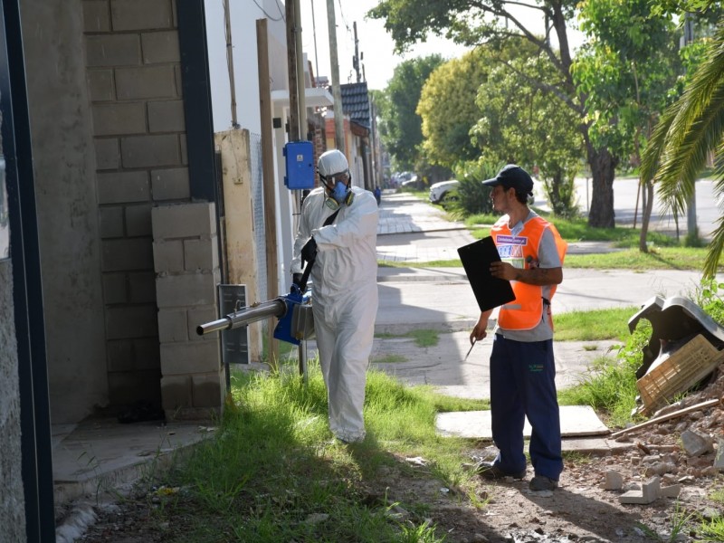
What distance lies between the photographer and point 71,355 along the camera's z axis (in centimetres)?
701

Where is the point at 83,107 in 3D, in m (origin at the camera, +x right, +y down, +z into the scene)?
(-1.86, -1.10, 6.91)

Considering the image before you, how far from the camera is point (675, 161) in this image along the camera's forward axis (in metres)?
8.39

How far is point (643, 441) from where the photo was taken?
6.73m

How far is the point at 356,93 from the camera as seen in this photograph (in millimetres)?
45594

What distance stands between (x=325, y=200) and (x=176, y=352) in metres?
1.40

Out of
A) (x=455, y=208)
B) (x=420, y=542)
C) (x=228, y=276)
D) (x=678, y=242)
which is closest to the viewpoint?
(x=420, y=542)

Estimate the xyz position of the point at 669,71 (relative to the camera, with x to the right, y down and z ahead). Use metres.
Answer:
(5.91, -3.84, 19.92)

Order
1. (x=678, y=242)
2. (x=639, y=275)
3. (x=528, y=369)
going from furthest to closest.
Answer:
(x=678, y=242)
(x=639, y=275)
(x=528, y=369)

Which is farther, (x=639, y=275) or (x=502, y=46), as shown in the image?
(x=502, y=46)

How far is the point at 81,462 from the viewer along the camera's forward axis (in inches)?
223

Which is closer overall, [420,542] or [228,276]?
[420,542]

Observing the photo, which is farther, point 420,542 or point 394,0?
point 394,0

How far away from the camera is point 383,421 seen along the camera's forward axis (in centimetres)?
716

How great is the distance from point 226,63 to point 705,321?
6.11m

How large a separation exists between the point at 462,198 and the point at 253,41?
2054cm

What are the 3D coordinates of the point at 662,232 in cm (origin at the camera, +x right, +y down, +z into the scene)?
(714, -94, 2464)

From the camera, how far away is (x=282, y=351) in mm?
11445

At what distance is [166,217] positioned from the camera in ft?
22.2

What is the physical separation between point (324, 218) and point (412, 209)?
40.3m

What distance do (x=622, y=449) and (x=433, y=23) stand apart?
852 inches

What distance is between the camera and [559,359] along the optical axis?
9945 millimetres

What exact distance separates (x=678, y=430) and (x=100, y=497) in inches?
147
